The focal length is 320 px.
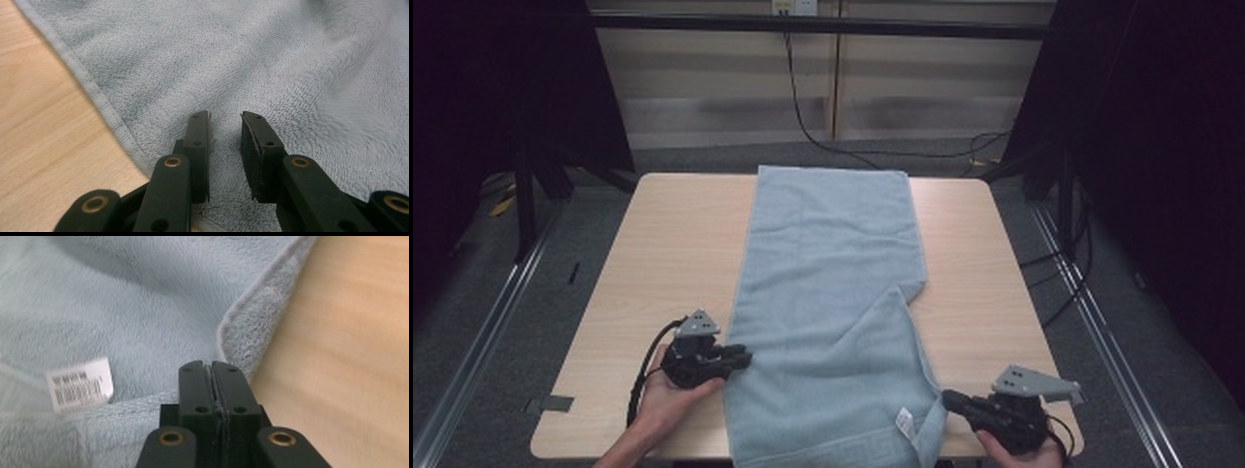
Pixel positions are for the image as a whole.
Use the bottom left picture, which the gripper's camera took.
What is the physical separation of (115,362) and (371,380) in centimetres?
13.5

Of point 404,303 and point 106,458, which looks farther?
point 404,303

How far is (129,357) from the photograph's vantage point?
17.1 centimetres

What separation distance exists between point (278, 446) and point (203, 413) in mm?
19

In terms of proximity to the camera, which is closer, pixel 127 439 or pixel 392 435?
pixel 127 439

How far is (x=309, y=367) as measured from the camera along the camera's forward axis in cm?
17.7

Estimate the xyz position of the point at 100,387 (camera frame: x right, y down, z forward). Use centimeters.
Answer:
(-5.5, 1.9, 16.3)

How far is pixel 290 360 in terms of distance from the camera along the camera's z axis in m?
0.181

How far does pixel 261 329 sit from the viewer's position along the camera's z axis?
6.08 inches

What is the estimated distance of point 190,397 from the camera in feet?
0.277

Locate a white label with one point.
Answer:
(79,384)

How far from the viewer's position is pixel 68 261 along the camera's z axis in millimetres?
231

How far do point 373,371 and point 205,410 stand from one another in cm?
12.6

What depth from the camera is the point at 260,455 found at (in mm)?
68

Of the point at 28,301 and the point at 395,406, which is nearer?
the point at 395,406

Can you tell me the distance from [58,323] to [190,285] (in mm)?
86

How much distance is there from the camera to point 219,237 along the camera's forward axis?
0.655ft

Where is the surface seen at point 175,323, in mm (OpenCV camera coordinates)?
(-16, -16, 181)
